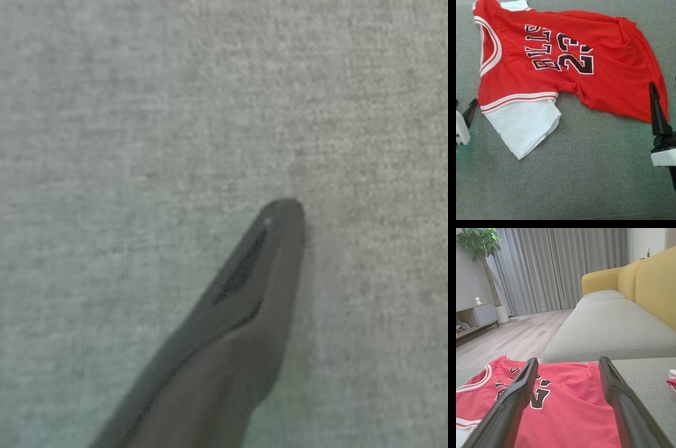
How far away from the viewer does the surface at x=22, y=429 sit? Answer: 4.5 inches
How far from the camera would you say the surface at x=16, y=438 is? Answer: 4.5 inches
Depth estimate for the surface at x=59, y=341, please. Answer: 4.6 inches
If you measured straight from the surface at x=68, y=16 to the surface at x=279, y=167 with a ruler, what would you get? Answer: 2.0 inches
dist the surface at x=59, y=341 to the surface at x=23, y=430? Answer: 0.6 inches
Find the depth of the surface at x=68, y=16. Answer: 5.2 inches
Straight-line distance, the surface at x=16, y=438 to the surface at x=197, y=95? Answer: 2.5 inches
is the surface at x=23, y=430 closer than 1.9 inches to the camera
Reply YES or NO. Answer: NO
